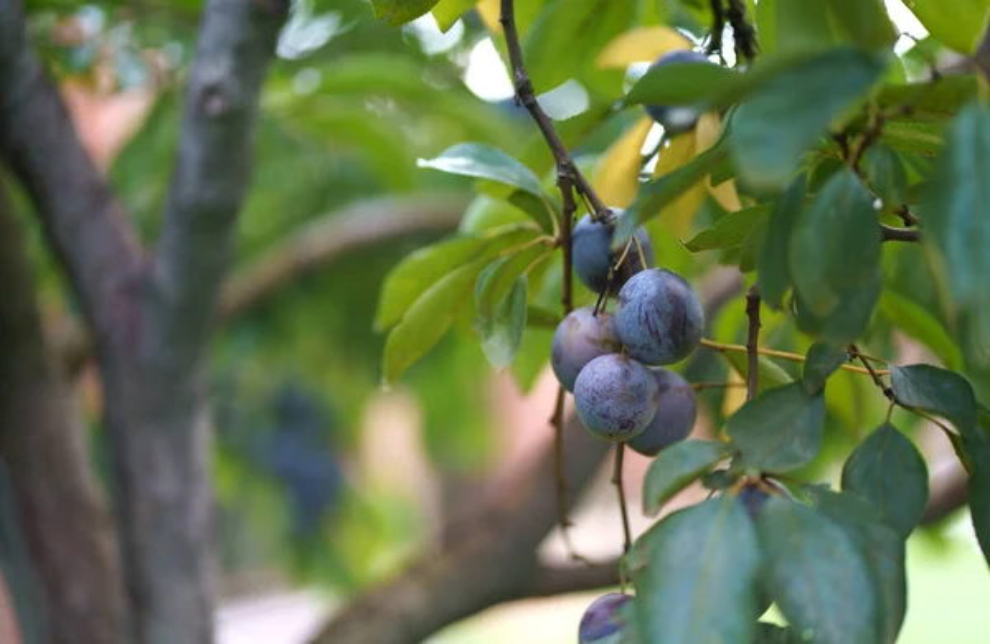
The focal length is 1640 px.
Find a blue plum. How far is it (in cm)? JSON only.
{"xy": [659, 317], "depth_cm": 44.9}
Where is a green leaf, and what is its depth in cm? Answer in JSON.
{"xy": [441, 266], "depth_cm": 57.1}
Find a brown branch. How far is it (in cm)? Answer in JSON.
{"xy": [753, 342], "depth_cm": 45.1}
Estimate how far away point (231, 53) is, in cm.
72.6
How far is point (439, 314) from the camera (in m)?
0.54
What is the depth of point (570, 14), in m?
0.58
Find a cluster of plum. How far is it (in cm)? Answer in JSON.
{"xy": [629, 344], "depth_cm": 46.0}
